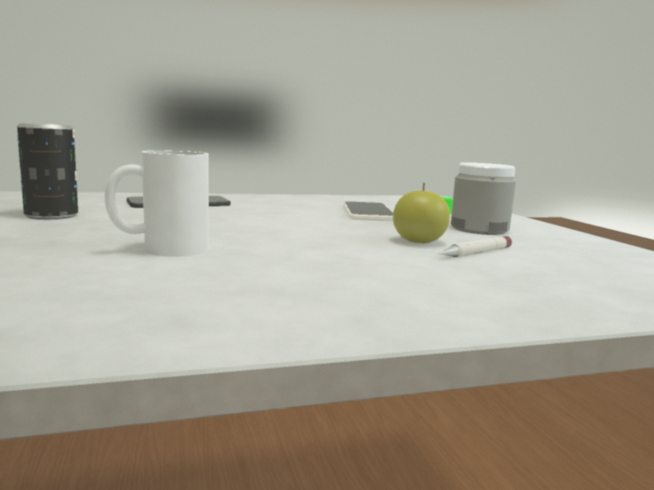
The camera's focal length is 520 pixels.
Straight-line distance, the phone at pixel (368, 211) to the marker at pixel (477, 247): 10.6 in.
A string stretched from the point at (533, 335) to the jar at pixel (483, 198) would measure 14.8 in.
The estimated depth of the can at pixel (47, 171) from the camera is 26.1 in.
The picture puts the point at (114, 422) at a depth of 11.0 in.
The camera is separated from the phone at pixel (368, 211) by 32.9 in.
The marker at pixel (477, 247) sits 23.4 in from the camera.
